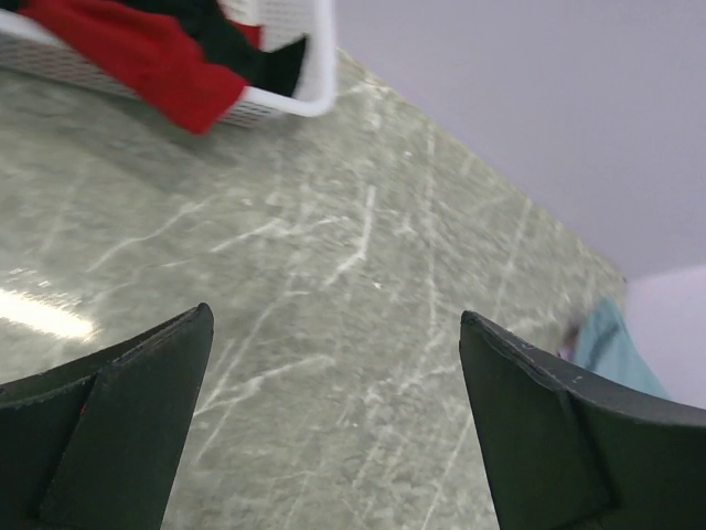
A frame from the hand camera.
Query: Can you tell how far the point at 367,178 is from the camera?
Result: Roughly 0.544 m
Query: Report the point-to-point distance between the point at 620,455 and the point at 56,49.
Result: Roughly 0.393 m
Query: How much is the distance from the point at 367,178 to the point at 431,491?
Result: Roughly 0.378 m
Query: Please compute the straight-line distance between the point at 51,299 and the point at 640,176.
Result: Roughly 0.761 m
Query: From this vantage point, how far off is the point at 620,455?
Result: Roughly 0.060 m
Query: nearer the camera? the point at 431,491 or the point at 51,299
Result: The point at 51,299
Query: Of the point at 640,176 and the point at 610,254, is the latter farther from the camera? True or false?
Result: True
